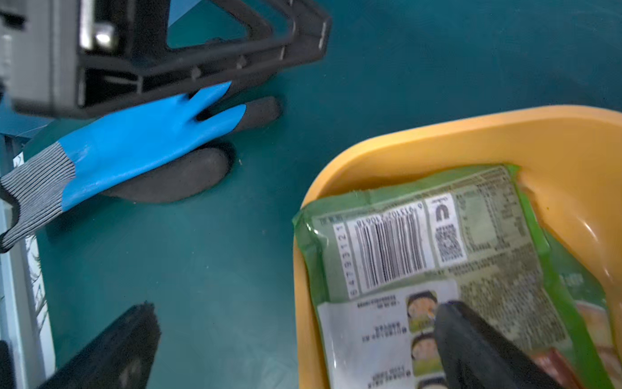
Query: In this picture, how far from the camera is pixel (84,387) (cm)? A rough figure will do. Format: JSON
Result: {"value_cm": 7}
Query: How much farther from the viewer is pixel (54,275) than pixel (344,173) (cm)? A rough figure will do. Format: JSON
Result: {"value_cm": 9}
Query: Say which is more distant from the camera: pixel (378,311) or pixel (117,366). Format: JSON
Result: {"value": "pixel (378,311)"}
Query: From the viewpoint of this shot, is pixel (191,144) under 50 cm away? Format: JSON
Result: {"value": true}
Query: Is pixel (103,61) less than 11 cm away from where the picture was taken? Format: JSON
Result: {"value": true}
Query: Determine the distance from pixel (378,311) to pixel (54,275). Use cm. A rough figure will do. Format: JSON
Result: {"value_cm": 26}
Query: What distance is there between pixel (344,173) and pixel (84,387) (cm)? A rough figure will do. Format: JSON
Result: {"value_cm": 12}
